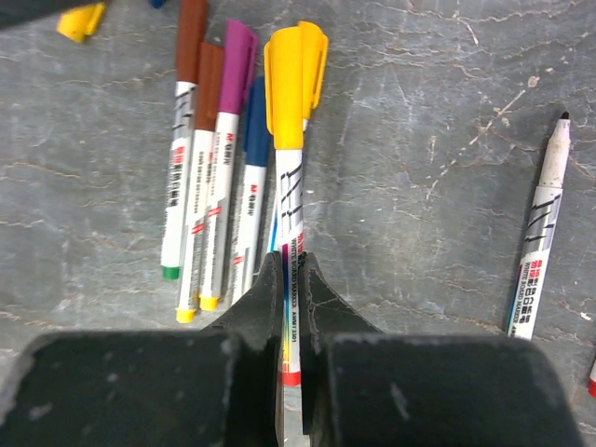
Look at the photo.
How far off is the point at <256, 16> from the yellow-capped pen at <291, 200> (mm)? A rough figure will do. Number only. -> 100
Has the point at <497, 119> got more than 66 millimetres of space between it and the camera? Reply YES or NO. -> YES
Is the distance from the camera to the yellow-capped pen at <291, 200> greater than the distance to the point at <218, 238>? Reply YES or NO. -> NO
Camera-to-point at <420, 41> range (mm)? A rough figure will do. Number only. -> 164
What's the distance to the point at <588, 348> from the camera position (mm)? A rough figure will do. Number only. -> 171
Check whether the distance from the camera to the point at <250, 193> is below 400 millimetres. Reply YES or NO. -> YES
